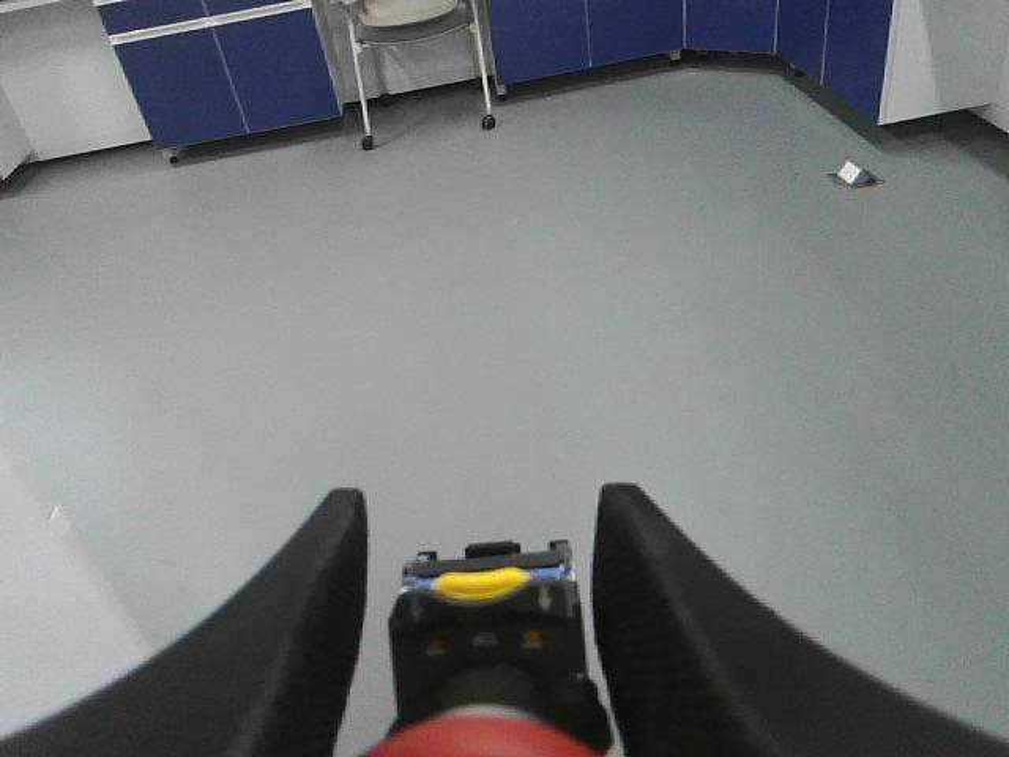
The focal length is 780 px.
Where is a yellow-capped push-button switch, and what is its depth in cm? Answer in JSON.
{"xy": [481, 584], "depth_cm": 14.6}
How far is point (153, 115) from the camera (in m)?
3.235
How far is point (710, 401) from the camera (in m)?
1.604
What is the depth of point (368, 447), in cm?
165.5
